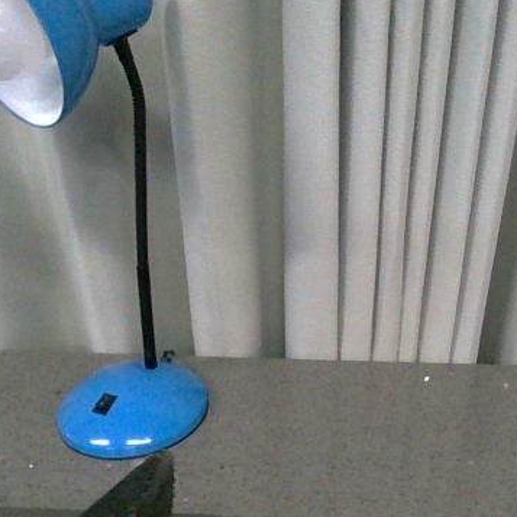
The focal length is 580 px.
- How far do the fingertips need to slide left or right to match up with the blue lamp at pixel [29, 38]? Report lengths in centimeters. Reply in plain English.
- For the fingers to line up with the blue lamp at pixel [29, 38], the hand should shift 18.6 centimeters to the left.
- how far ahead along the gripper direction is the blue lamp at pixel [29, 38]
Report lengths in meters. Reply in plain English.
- Looking down the gripper's axis, the fingertips are behind the blue lamp at pixel [29, 38] by 0.320 meters.
